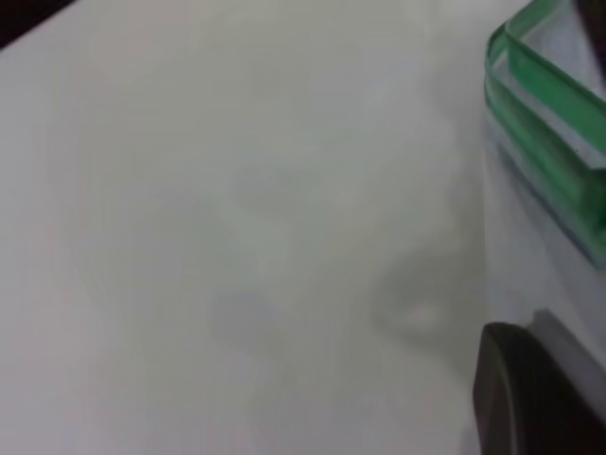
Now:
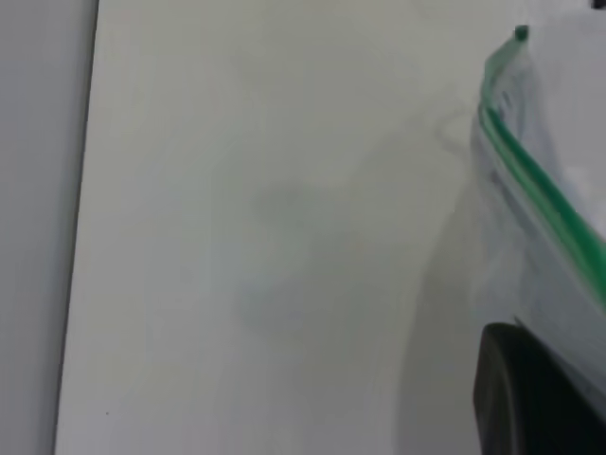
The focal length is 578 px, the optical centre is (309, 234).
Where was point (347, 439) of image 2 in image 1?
out of view
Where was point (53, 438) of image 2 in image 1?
out of view
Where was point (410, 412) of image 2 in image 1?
out of view
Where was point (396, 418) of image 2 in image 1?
out of view
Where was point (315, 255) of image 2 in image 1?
out of view
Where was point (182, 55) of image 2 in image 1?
out of view
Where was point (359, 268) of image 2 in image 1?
out of view
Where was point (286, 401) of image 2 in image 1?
out of view
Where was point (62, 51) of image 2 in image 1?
out of view
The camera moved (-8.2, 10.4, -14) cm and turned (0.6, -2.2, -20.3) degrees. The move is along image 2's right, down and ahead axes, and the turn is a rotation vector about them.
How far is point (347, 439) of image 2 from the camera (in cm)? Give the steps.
Match in image 1: out of view, so can't triangulate
Depth ≈ 34.1 cm
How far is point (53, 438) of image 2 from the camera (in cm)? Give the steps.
Match in image 1: out of view, so can't triangulate
Depth ≈ 36.9 cm
